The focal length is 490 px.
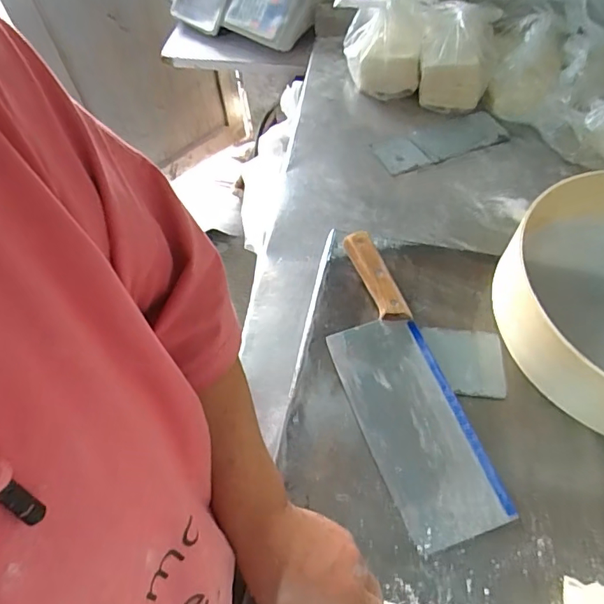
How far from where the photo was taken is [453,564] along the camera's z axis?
0.41m

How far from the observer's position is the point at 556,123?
0.68m

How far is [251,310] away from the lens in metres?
0.57

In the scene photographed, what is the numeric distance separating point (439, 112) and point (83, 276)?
27.13 inches

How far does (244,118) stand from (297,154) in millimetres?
969

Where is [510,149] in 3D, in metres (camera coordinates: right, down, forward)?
(0.297, -0.218, 0.704)

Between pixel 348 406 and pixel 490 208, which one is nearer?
pixel 348 406

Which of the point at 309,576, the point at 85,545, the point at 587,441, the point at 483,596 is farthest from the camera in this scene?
the point at 587,441

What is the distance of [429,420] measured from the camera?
46.7 cm

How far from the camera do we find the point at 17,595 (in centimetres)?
16.6

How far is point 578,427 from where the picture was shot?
1.535 feet

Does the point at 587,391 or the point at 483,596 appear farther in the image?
the point at 587,391

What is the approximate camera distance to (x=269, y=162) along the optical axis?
0.80 meters

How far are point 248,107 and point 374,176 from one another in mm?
975

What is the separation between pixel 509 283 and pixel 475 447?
0.18 m

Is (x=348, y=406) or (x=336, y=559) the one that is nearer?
(x=336, y=559)

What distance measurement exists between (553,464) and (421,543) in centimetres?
14.2

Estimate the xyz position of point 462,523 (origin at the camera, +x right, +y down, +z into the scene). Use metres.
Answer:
(0.138, 0.189, 0.422)

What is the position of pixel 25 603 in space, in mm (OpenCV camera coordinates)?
(-94, 102, 167)

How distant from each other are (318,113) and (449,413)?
19.87 inches

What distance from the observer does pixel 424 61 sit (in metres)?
0.72

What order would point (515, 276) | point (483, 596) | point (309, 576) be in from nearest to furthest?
point (309, 576) → point (483, 596) → point (515, 276)

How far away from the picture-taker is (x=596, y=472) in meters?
0.44
